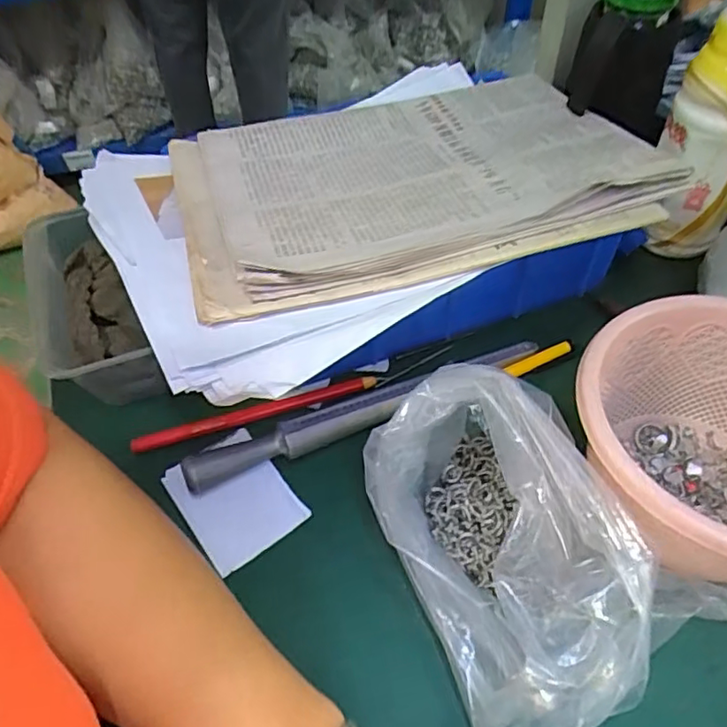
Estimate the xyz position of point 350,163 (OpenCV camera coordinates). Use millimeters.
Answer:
(-9, -139, 417)

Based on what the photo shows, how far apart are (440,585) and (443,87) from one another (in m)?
0.388

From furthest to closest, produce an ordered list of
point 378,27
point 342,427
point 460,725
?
point 378,27, point 342,427, point 460,725

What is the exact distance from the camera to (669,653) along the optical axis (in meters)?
0.289

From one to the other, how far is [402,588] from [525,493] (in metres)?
0.090

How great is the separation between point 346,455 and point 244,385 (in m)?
0.103

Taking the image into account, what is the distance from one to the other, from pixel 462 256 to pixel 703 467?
7.38 inches

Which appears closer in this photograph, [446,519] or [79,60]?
[446,519]

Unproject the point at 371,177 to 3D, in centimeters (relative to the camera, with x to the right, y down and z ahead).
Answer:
(0.5, -12.2, 39.5)

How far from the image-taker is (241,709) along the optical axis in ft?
0.710

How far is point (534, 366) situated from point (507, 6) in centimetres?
168.5

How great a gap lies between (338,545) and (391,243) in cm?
17.2

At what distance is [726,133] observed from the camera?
392 millimetres

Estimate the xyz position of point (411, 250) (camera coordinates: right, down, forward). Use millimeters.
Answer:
(27, -63, 336)

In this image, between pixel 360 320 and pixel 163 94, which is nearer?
pixel 360 320

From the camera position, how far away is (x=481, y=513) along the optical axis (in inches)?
12.74

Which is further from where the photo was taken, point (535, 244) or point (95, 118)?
point (95, 118)

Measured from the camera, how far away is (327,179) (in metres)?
0.398

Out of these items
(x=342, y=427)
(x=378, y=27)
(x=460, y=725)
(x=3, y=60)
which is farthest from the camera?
(x=3, y=60)

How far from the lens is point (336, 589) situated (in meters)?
0.322

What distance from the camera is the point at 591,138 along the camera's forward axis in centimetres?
40.5

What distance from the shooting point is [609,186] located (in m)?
0.350

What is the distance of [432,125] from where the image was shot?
0.440m
